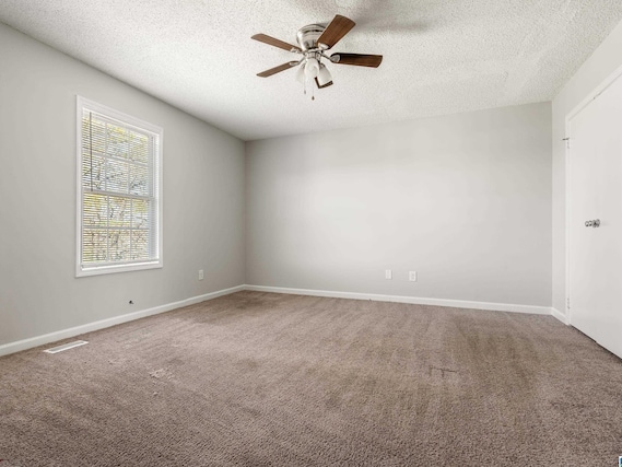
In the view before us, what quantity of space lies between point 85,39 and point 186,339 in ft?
8.74

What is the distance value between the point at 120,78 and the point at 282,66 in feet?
6.16

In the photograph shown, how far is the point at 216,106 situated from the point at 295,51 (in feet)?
6.04

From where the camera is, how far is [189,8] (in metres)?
2.17

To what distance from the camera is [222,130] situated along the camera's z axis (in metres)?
4.86

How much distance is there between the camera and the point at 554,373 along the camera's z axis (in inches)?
85.4

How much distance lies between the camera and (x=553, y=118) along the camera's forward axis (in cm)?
382

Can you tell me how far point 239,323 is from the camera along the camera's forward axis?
332cm

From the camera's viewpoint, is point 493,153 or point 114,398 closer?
point 114,398

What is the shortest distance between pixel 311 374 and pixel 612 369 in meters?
2.07

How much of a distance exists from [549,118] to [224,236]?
4.53 m

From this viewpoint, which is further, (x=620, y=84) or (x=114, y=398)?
(x=620, y=84)

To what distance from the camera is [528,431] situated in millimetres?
1509

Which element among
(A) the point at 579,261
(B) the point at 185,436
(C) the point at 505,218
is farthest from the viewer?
(C) the point at 505,218

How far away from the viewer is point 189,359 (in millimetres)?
2328

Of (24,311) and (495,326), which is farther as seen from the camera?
(495,326)

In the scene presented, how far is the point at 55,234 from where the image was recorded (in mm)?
2665

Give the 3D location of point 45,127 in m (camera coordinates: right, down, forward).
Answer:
(-2.28, -0.91, 2.59)

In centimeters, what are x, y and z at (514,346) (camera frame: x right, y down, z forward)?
(170, 94, 272)

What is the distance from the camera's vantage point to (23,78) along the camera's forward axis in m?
2.45

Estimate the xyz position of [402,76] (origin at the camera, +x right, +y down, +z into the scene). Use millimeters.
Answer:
(910, -1574, 3192)

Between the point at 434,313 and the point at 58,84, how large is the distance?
14.7ft

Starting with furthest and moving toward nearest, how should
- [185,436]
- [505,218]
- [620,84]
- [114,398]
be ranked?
[505,218], [620,84], [114,398], [185,436]
